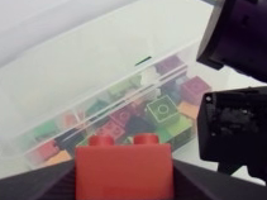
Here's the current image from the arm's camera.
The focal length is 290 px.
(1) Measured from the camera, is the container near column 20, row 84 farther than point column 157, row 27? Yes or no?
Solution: No.
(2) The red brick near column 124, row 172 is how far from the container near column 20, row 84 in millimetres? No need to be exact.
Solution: roughly 297 millimetres
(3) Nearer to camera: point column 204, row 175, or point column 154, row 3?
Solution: Closer: point column 204, row 175
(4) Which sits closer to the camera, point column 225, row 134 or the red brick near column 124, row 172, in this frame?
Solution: The closer one is the red brick near column 124, row 172.
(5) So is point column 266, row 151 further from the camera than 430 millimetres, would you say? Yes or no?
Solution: No.
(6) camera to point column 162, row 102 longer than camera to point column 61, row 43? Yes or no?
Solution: No.
